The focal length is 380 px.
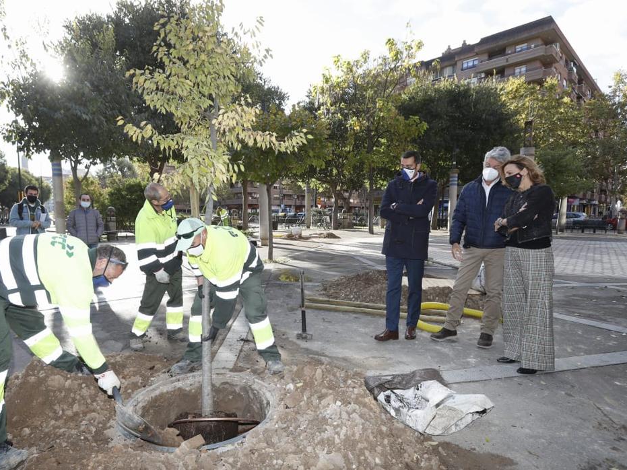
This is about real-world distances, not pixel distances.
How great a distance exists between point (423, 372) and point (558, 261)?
427 inches

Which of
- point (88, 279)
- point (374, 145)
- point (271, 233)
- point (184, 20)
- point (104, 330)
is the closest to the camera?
point (88, 279)

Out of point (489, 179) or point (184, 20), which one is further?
point (489, 179)

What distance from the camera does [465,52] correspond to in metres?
48.3

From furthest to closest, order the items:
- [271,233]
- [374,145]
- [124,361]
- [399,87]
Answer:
[399,87], [374,145], [271,233], [124,361]

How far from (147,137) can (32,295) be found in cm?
151

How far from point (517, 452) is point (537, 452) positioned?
12 centimetres

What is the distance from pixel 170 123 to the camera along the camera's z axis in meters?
12.8

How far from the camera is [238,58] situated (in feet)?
10.2

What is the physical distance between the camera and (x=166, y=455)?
6.86ft

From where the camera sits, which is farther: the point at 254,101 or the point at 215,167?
the point at 254,101

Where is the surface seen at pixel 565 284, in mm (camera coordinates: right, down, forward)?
(4909, 975, 8070)

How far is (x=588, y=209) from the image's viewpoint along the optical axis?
206 ft

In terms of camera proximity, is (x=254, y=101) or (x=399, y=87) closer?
(x=254, y=101)

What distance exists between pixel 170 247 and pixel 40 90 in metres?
9.53

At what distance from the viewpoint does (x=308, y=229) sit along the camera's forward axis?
30544 mm

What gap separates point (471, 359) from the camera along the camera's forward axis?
393cm

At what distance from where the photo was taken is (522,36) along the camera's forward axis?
4399cm

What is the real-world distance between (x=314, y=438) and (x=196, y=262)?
4.76 ft

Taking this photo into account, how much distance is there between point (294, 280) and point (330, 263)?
2.89m

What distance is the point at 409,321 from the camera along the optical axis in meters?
4.41

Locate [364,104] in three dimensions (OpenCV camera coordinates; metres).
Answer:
(2.57, -6.80, 20.14)

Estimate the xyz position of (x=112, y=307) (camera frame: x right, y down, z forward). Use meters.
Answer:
(-3.16, 1.14, 5.67)
